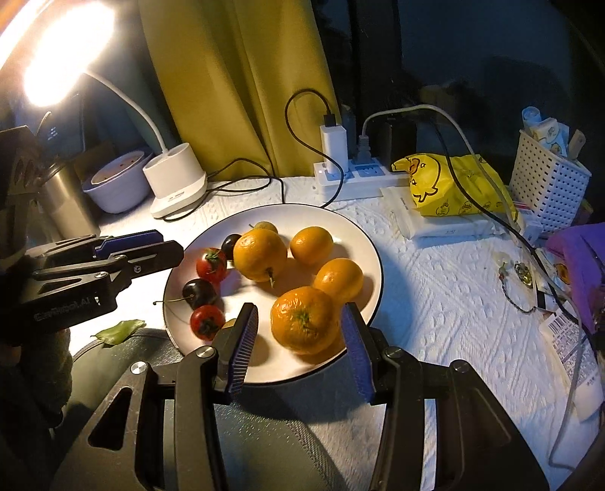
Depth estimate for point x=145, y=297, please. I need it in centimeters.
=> about 20.5 cm
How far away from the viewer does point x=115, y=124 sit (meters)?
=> about 0.329 m
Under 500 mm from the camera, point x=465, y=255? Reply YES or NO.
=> YES
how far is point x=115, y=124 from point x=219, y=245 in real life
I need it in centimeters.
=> about 41.9 cm
